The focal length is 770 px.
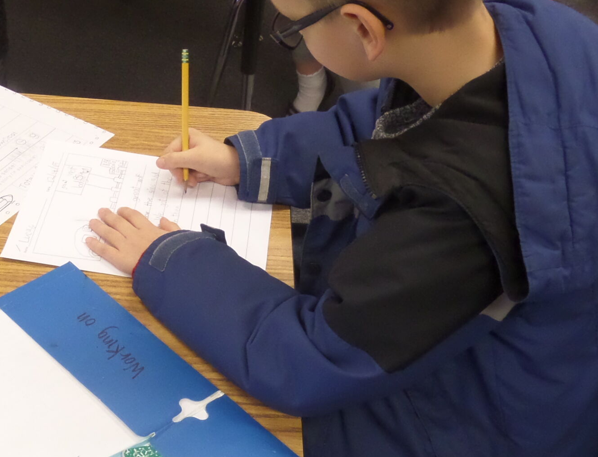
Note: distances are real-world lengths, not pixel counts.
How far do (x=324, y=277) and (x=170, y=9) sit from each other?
191 cm

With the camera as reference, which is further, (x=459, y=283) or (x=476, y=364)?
(x=476, y=364)

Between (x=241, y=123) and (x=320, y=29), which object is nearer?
(x=320, y=29)

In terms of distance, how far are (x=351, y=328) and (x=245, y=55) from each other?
1.37m

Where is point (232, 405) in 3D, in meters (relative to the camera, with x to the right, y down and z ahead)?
(-0.06, 0.17, 0.72)

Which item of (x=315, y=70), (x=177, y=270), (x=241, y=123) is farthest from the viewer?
(x=315, y=70)

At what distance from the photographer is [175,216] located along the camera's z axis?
91 centimetres

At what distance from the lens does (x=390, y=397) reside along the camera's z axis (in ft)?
2.84

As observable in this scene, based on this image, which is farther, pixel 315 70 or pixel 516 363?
pixel 315 70

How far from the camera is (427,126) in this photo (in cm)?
72

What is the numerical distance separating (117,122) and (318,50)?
343mm

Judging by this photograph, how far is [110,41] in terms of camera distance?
8.24ft

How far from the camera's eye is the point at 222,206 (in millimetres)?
946

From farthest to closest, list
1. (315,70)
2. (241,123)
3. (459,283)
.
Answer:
(315,70) > (241,123) > (459,283)

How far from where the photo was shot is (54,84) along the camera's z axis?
232cm

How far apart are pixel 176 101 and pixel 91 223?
1518 mm

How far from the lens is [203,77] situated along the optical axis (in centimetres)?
244

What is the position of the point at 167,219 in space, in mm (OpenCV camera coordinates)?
(-152, -10, 885)

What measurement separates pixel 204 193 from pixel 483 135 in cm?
40

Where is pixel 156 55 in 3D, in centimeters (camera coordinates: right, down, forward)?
(-46, -56, 248)

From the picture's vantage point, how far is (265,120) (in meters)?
1.06

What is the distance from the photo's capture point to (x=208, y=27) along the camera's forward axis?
103 inches

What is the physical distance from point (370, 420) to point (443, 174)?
334 millimetres
